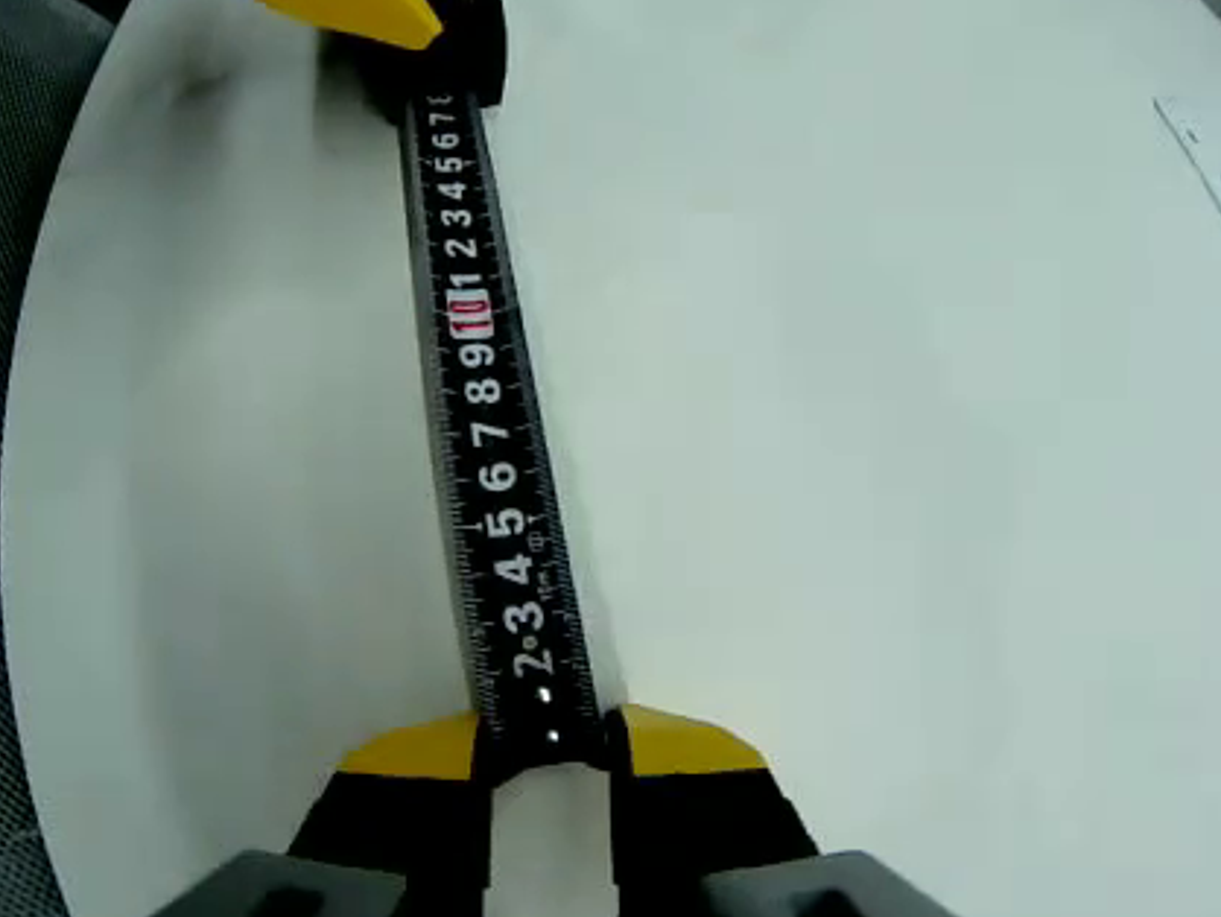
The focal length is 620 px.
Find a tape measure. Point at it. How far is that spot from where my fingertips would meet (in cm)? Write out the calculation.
Where the fingertips would meet: at (570, 704), depth ≈ 12.5 cm
Tape measure: at (518, 597), depth ≈ 11.9 cm
Forward = object depth − fingertip depth = 11.9 − 12.5 = -0.6 cm
Right of the fingertips ≈ -1.1 cm
Down from the fingertips ≈ -2.7 cm
Total distance = √(forward² + right² + down²) = √((-0.6)² + (-1.1)² + (-2.7)²) = 3.0 cm
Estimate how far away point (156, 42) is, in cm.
20.9
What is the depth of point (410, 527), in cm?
13.8
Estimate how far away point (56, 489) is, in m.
0.143
